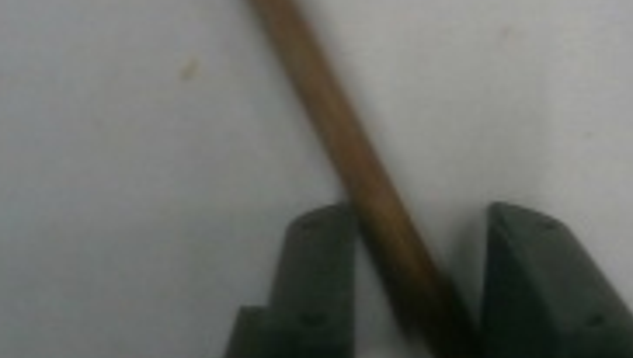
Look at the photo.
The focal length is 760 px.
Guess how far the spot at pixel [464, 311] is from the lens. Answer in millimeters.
Approx. 110 mm
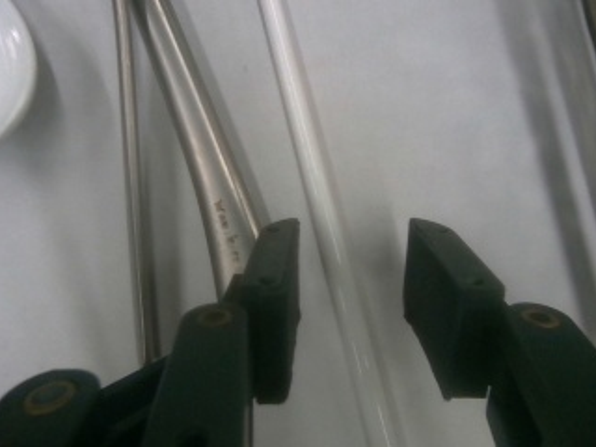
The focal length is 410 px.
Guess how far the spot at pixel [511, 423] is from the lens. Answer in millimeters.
Approx. 59 mm
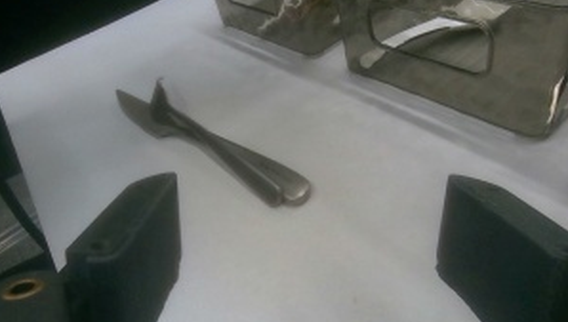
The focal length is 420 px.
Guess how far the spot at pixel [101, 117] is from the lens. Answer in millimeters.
Approx. 356 mm
